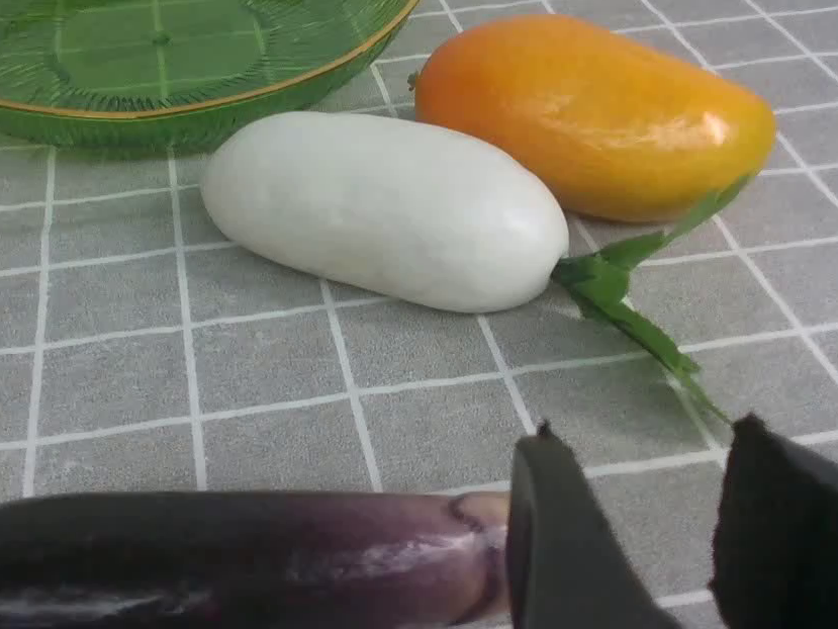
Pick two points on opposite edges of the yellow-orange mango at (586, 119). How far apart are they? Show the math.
Physical size ~ 11.2 cm
Endpoints: (431, 56), (738, 181)
Size in the image = sqrt((738 - 431)**2 + (181 - 56)**2) = 331 px
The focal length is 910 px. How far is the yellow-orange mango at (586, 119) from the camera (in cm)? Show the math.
Depth = focal length * physical size / size in the image = 910 * 11.2 / 331 = 30.8 cm
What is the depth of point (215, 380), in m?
0.281
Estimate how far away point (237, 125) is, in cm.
35.5
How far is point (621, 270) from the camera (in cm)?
28.0
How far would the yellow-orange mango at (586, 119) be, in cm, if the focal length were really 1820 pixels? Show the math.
Depth = focal length * physical size / size in the image = 1820 * 11.2 / 331 = 61.6 cm
